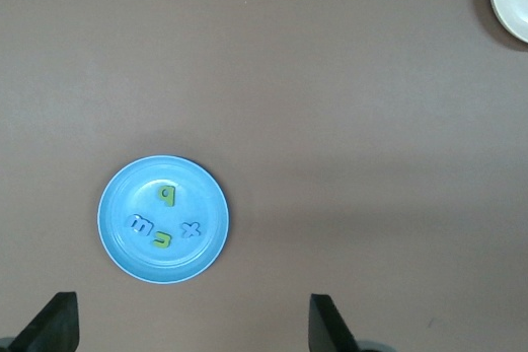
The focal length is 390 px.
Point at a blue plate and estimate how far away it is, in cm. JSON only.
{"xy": [161, 209], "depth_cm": 61.5}
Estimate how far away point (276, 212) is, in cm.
62.6
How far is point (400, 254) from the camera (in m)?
0.638
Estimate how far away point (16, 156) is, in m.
0.608
